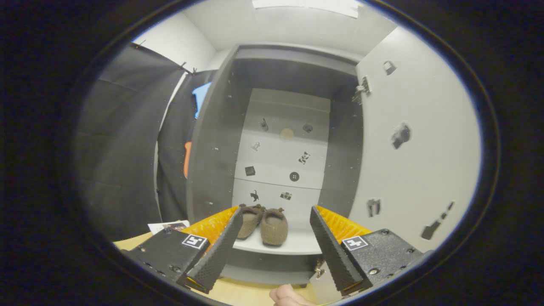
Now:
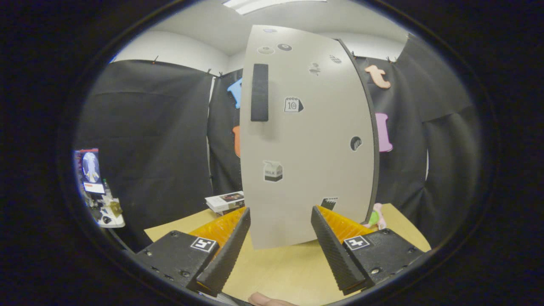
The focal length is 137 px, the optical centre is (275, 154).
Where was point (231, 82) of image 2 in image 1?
[200, 83]
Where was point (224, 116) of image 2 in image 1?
[180, 123]
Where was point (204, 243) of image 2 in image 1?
on the gripper
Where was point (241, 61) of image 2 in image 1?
[223, 60]
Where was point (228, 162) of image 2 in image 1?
[174, 180]
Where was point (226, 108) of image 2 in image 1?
[185, 114]
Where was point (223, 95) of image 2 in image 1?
[187, 97]
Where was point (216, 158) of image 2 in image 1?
[163, 172]
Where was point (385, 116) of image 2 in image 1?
hidden
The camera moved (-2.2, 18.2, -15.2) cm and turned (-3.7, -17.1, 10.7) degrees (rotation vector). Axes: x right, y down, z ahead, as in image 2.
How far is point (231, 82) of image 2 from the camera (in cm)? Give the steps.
In image 1: (200, 83)
Lens distortion: too large to triangulate
Estimated depth: about 107.6 cm
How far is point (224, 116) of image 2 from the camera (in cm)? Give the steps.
In image 1: (180, 123)
Lens distortion: too large to triangulate
Estimated depth: about 106.7 cm
